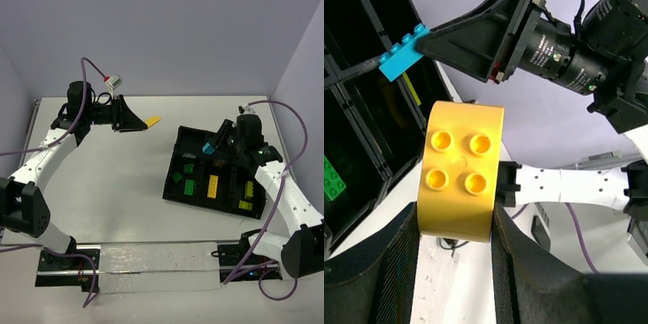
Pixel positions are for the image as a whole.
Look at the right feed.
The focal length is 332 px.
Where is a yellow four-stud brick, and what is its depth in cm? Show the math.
Location: (459, 171)
Edges: (451, 238), (467, 103)
Apparent span = √((467 − 451)² + (238 − 103)²) = 136 px
Physical span ≈ 5.7 cm
Distance from the camera = focal length × physical span ÷ apparent span = 332 × 5.7 ÷ 136 = 13.9 cm
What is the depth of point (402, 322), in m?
0.108
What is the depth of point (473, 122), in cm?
13.6
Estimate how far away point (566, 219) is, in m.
1.271
